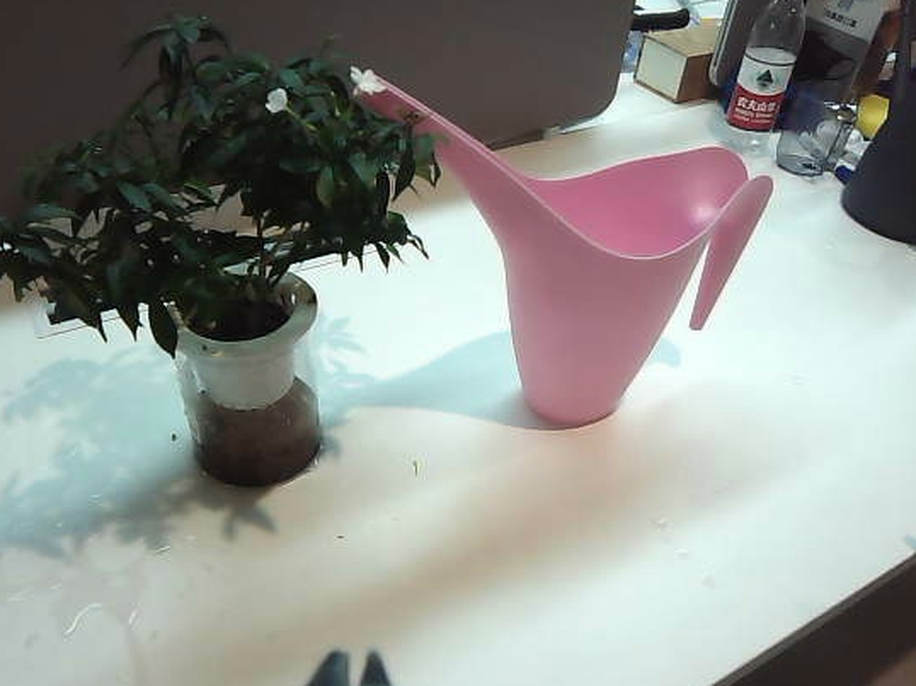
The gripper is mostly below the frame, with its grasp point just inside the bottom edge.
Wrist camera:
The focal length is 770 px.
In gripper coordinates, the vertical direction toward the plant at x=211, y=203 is down.
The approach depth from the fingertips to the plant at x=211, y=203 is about 36.6 cm.
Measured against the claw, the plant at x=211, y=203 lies left.
